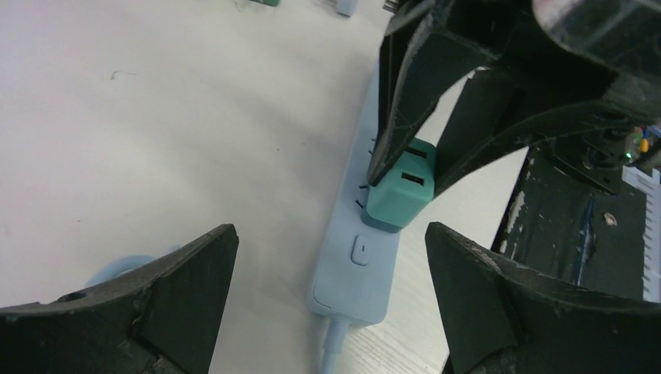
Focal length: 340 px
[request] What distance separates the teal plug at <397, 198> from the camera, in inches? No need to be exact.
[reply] Estimated at 7 in.
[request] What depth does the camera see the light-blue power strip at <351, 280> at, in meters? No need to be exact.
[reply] It's roughly 0.19 m from the lens.
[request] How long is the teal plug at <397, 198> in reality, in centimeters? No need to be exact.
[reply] About 5 cm.
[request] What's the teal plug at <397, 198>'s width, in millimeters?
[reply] roughly 25 mm
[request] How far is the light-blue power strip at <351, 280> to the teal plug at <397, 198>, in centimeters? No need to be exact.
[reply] 5 cm
